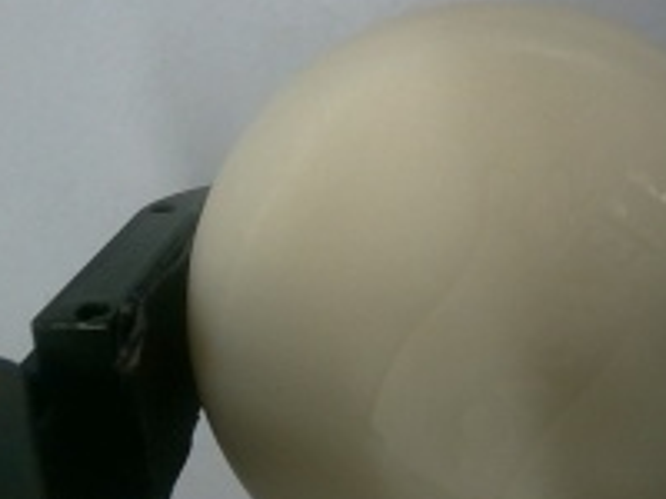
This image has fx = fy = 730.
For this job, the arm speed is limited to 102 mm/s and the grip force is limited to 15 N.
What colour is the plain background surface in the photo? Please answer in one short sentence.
The background surface is light grey.
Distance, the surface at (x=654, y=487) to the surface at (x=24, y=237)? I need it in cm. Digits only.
10.0
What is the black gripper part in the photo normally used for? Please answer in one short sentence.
It is normally used for grasping and holding objects.
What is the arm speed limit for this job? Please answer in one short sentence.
The arm speed limit is 102 mm/s.
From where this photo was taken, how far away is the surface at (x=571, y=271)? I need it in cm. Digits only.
5.8
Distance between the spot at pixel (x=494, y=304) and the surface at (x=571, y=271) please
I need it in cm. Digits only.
0.7
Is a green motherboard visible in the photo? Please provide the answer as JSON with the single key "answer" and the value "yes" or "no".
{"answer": "no"}
